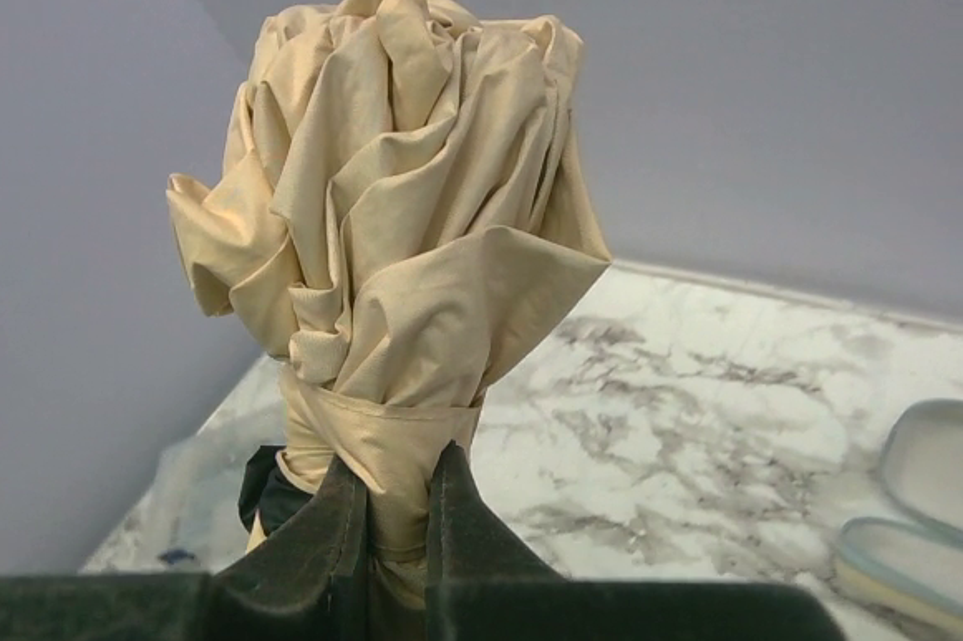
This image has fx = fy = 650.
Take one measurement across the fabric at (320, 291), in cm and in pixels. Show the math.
Physical size ≈ 6.6 cm
Opposite edges: (175, 228), (505, 373)
Size in the image = sqrt((505 - 175)^2 + (373 - 228)^2) = 360 px
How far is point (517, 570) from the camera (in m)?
0.08
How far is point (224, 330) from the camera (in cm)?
83.0
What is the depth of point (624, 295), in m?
0.61
